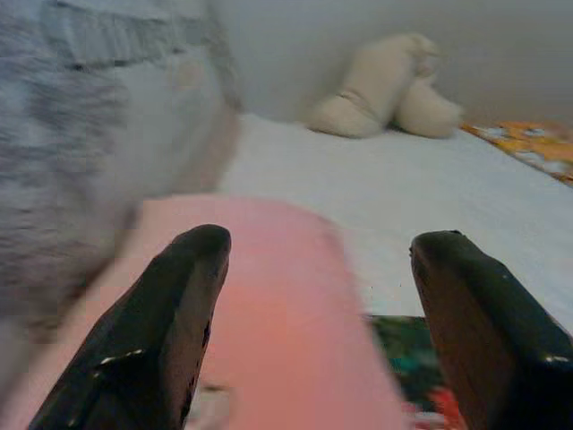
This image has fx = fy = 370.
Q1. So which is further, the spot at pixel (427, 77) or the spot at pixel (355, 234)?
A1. the spot at pixel (427, 77)

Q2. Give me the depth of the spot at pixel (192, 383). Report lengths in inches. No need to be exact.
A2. 3 inches

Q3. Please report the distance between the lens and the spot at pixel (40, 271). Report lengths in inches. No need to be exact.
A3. 10 inches

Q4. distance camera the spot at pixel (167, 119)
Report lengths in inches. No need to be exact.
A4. 22 inches

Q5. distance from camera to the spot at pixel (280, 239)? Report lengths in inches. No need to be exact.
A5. 12 inches

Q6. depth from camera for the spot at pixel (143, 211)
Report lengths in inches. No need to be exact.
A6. 14 inches

